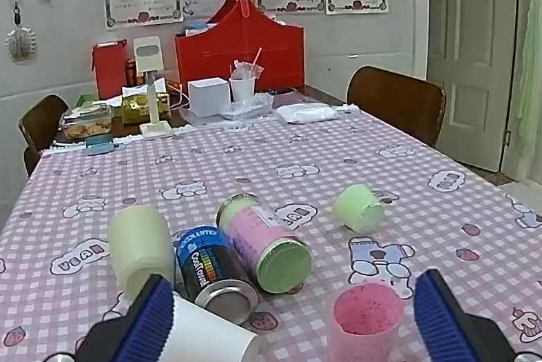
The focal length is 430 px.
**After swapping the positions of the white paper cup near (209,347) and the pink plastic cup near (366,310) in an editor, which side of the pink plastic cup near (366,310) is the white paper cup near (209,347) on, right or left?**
Right.

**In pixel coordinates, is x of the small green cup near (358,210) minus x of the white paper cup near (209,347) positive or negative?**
Positive.

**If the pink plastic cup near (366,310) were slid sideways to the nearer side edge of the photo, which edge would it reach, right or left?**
Right.

